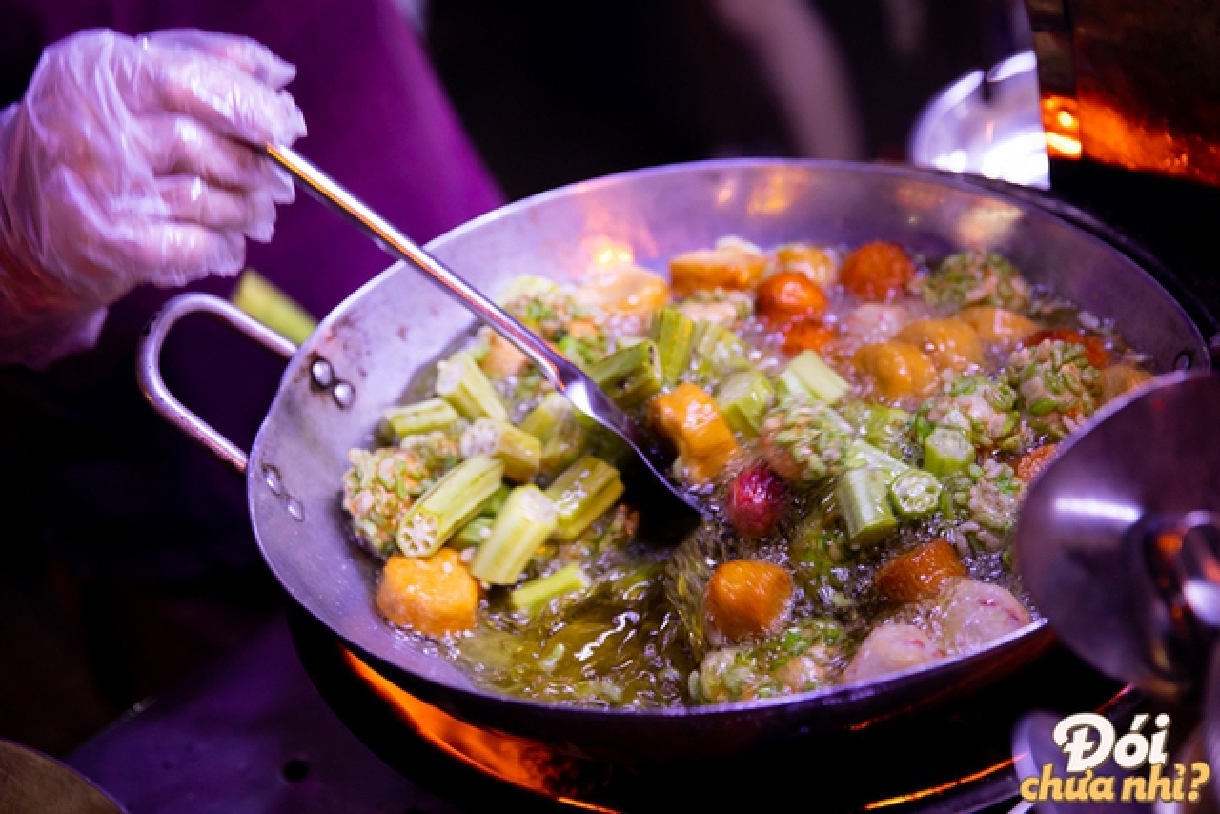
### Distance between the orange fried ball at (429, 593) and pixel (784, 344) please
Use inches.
Around 7.5 inches.

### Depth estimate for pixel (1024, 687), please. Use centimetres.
Around 42.5 centimetres.

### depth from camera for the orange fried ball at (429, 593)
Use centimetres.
Around 48.8 centimetres.

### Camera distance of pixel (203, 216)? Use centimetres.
Around 49.4 centimetres.

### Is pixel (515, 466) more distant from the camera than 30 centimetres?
Yes.

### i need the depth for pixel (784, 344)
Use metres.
Around 0.573 metres.

